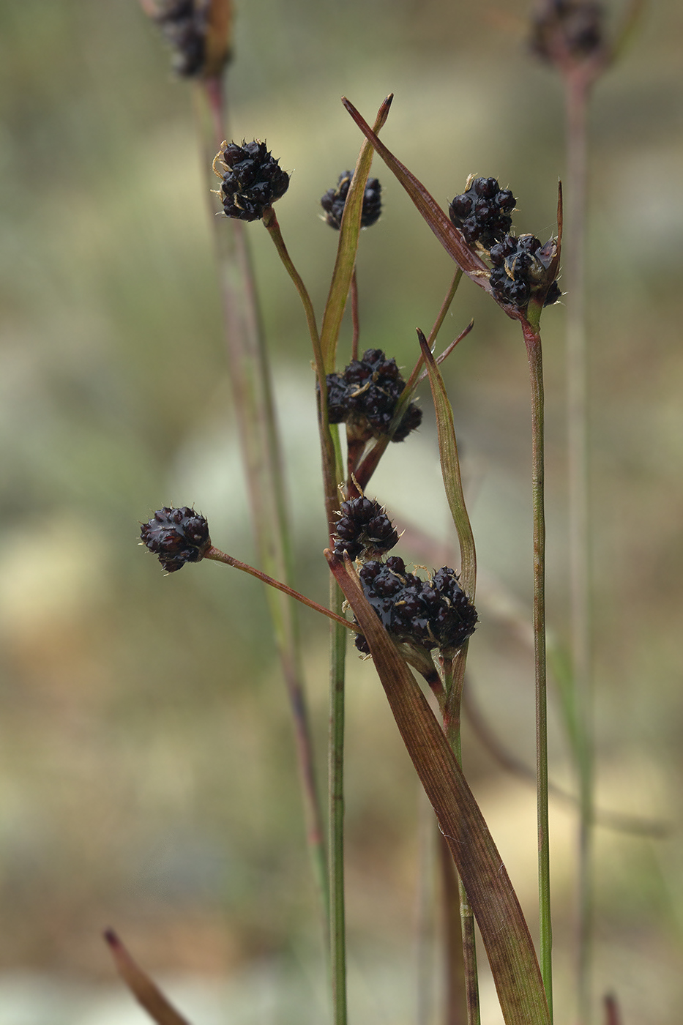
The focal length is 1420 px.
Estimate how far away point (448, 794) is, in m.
0.123
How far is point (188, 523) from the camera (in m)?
0.128
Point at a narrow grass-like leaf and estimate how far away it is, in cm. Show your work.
Location: (347, 247)
Opposite edges: (326, 372), (392, 94)
Span in pixels = sqrt((392 - 326)**2 + (372 - 94)**2) = 286 px
Real span ~ 2.7 cm
Depth = focal length * real span / span in pixels = 1420 * 2.7 / 286 = 13.4 cm
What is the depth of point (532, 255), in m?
0.120
